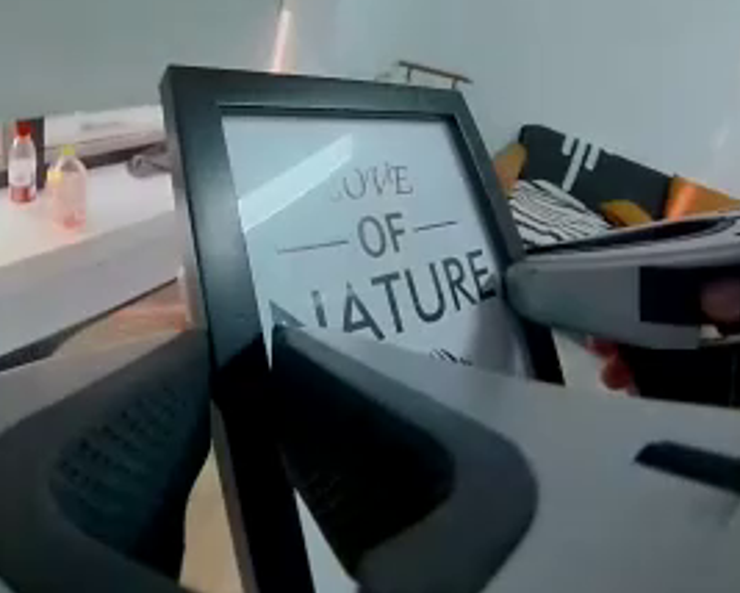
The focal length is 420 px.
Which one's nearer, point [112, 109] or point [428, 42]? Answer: point [112, 109]
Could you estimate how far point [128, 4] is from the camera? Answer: 789 millimetres
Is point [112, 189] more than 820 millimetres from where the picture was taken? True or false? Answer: true
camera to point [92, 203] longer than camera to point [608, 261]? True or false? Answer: true
